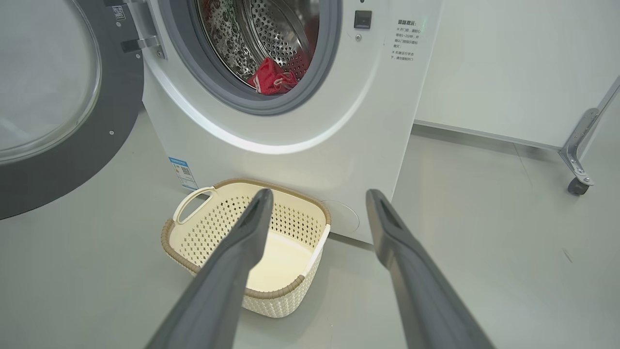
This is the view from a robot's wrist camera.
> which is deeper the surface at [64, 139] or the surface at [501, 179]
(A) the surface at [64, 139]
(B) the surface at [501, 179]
(B)
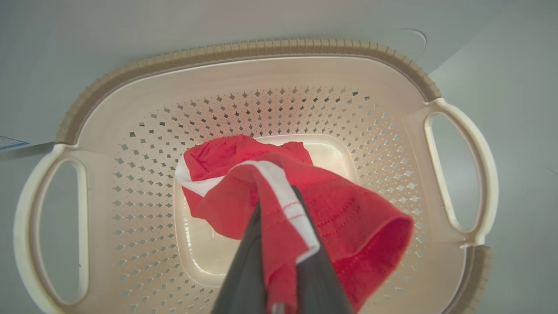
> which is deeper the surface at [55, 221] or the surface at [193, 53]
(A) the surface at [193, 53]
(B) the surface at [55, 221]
(B)
